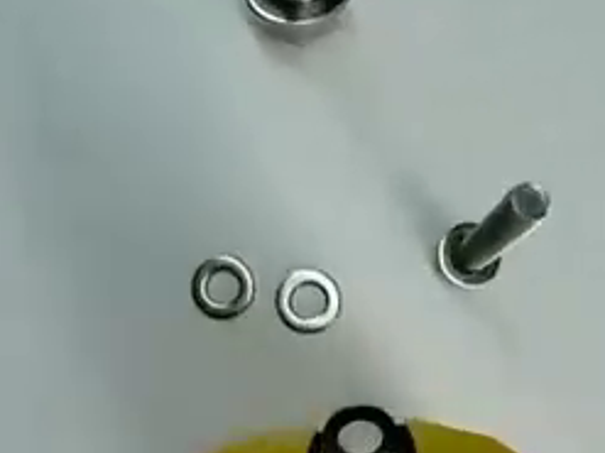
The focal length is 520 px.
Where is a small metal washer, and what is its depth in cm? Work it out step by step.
Position in the image: (302, 280)
Edge pixels: (308, 268), (308, 331)
Size in pixels = 331 - 268 = 63 px
Actual size ≈ 1.9 cm
Distance = focal length * actual size / size in pixels = 520 * 1.9 / 63 = 15.7 cm
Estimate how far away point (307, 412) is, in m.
0.145
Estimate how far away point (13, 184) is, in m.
0.166
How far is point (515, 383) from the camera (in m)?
0.147
